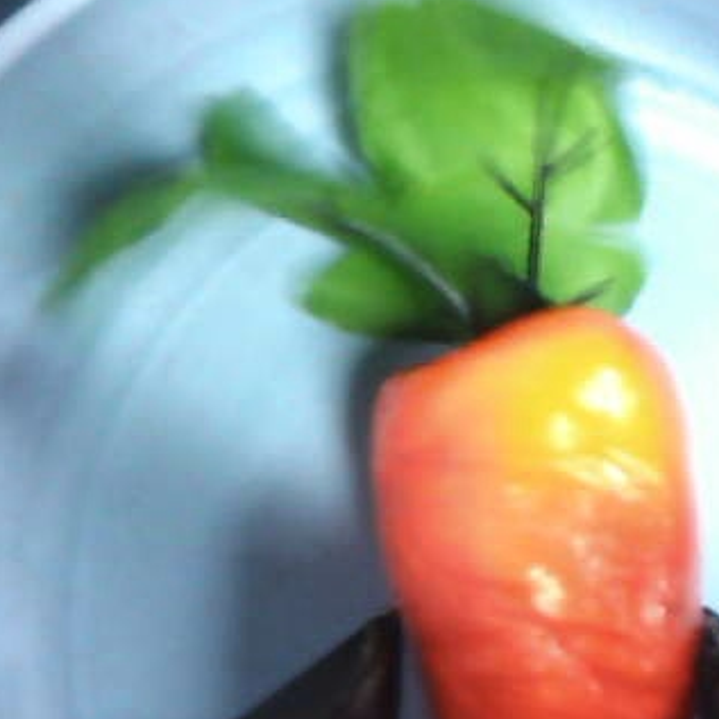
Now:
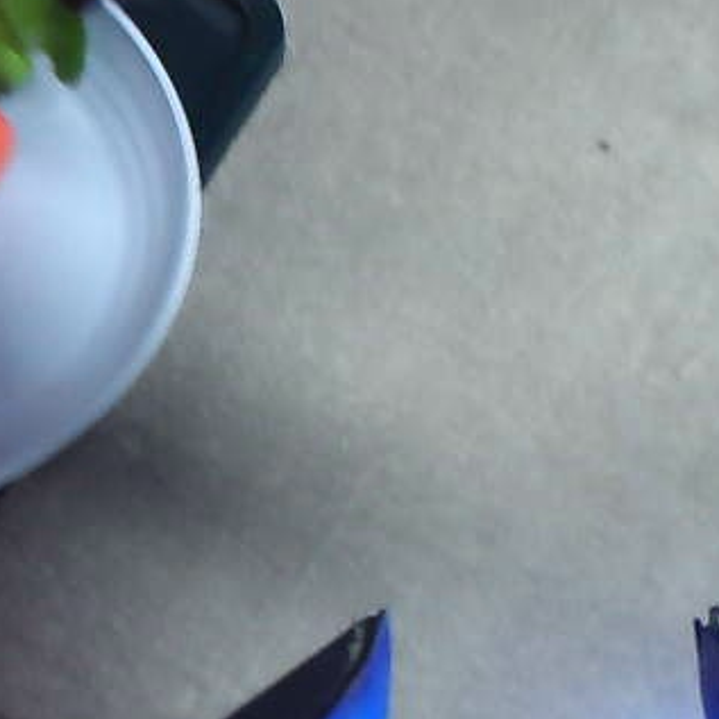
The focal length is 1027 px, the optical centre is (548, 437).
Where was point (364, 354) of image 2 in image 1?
hidden
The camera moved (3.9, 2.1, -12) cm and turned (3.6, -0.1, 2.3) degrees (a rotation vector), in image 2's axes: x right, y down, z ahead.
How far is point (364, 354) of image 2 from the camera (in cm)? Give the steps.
In image 1: hidden, so can't triangulate
Depth ≈ 35.8 cm
